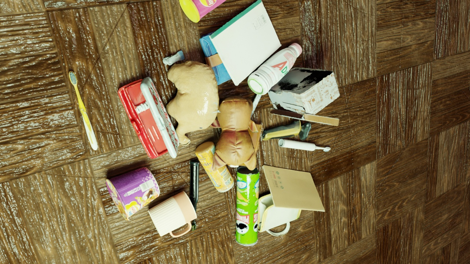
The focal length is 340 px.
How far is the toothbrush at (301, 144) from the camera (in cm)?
112.1
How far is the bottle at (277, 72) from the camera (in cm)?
96.5
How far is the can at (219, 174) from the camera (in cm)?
94.9
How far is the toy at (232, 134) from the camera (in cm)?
90.3
